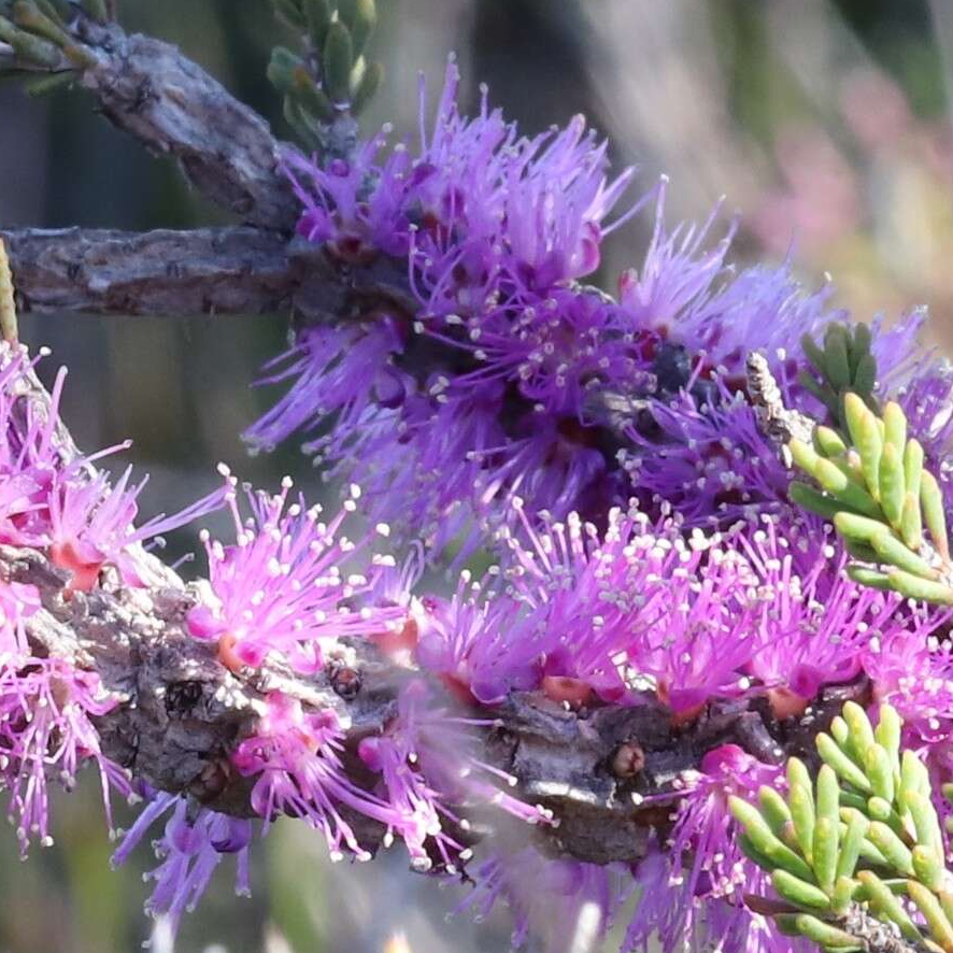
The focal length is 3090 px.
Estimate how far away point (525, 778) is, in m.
0.175
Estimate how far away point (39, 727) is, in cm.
17.2
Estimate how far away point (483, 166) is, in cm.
20.0
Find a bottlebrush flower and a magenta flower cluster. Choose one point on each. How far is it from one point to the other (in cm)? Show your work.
Bottlebrush flower: pixel (288, 583), depth ~ 17.9 cm
Magenta flower cluster: pixel (542, 341), depth ~ 19.6 cm
Gap across the image ~ 2.3 cm
Depth gap = 19.6 - 17.9 = 1.7 cm
Straight-line distance = sqrt(gap across the image**2 + depth gap**2) = sqrt(2.3**2 + 1.7**2) = 2.9 cm
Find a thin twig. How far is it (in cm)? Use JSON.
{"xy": [36, 255], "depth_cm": 19.5}
